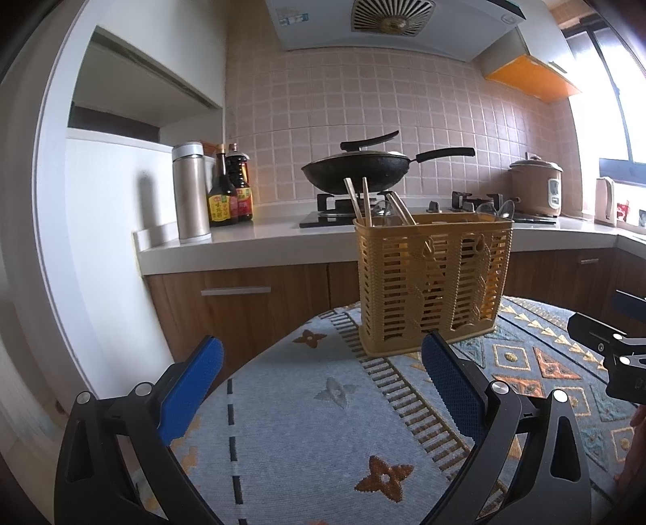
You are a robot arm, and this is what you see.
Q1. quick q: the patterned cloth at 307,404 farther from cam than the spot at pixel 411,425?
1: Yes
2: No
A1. 1

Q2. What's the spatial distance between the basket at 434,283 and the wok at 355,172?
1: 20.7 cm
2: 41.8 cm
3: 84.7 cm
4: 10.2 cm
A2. 2

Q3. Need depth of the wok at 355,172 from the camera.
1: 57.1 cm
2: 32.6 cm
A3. 1

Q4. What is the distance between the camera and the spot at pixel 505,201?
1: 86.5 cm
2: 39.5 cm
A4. 1

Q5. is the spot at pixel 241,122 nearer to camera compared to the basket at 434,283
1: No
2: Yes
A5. 1

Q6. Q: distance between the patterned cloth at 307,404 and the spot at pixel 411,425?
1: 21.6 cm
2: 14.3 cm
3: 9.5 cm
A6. 3

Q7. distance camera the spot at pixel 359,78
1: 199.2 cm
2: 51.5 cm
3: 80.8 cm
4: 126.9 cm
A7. 3

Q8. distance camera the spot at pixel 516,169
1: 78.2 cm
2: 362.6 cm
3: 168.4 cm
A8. 1

